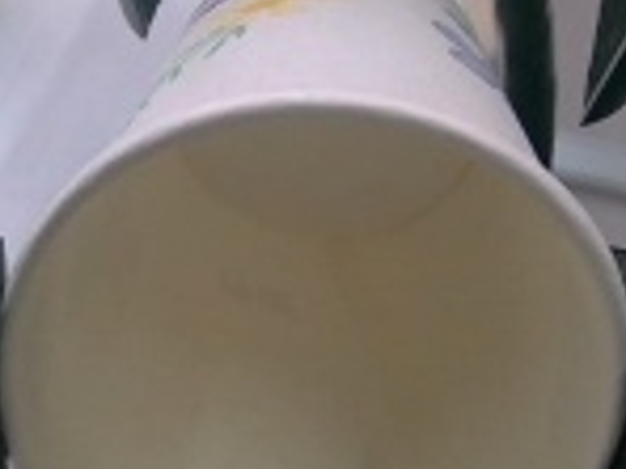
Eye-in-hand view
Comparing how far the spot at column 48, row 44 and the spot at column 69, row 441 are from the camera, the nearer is the spot at column 69, row 441.
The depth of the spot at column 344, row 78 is 3.1 in.
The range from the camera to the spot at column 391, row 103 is 3.0 in.
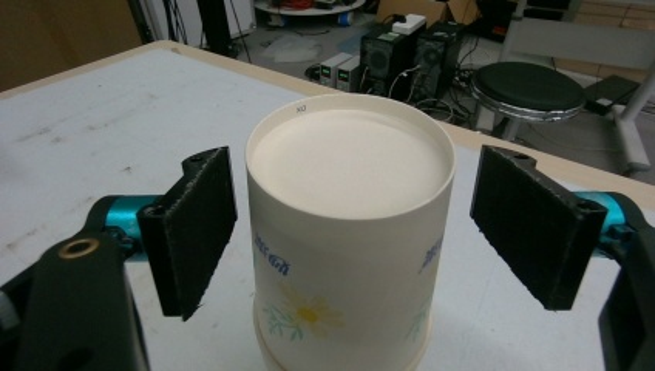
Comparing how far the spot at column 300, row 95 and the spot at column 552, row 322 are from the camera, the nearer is the spot at column 552, row 322.
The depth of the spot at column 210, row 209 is 3.6 in.
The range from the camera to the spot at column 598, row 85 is 71.2 in.
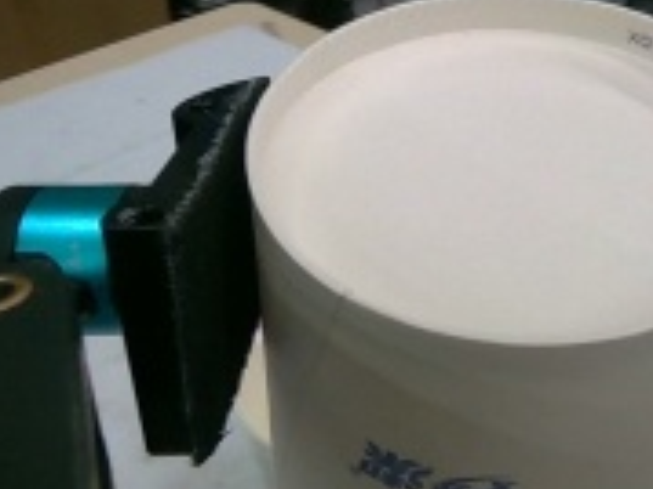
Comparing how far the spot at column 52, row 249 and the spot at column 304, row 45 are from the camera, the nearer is the spot at column 52, row 249.
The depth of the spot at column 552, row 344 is 2.7 in.
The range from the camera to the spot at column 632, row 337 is 2.7 in.
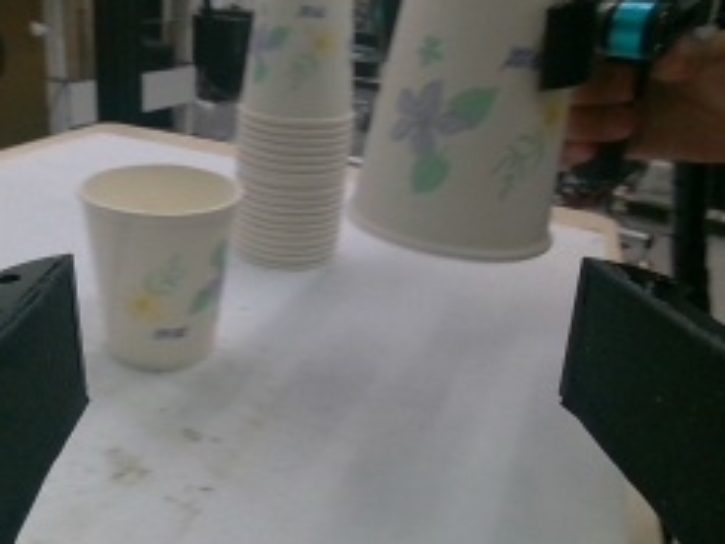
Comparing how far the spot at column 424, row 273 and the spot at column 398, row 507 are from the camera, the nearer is the spot at column 398, row 507.
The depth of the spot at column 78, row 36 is 83.0 in.
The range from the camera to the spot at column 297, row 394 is 11.3 in.
